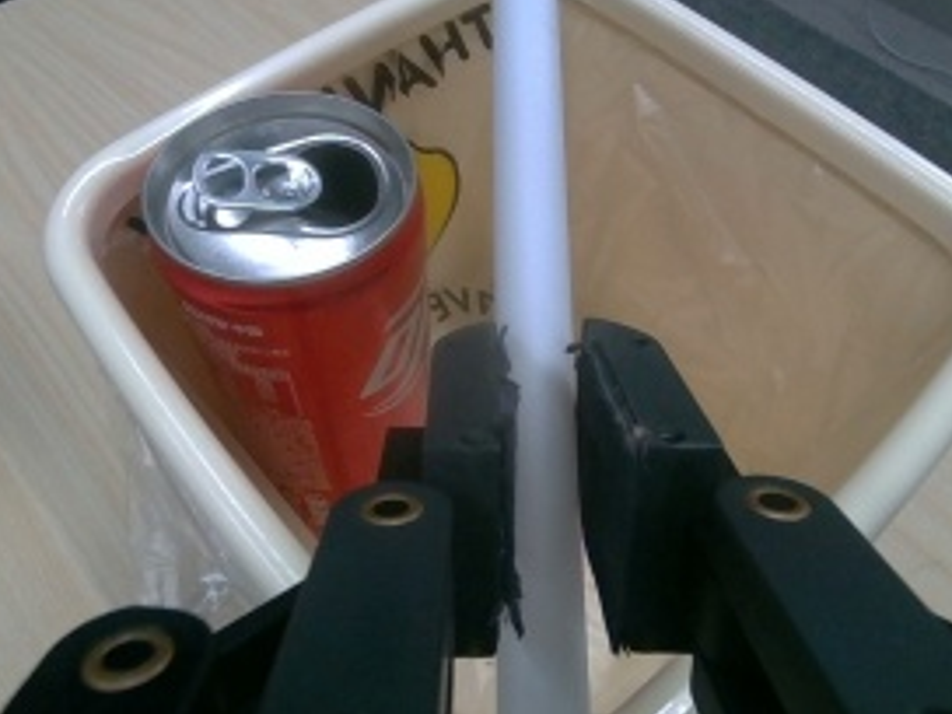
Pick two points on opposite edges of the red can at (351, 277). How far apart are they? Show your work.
Real size ≈ 5.3 cm
Edge pixels: (205, 351), (433, 237)
Size in pixels = √((433 - 205)² + (351 - 237)²) = 255 px
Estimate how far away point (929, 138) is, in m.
1.330
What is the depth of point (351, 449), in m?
0.189
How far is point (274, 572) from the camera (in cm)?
11.6
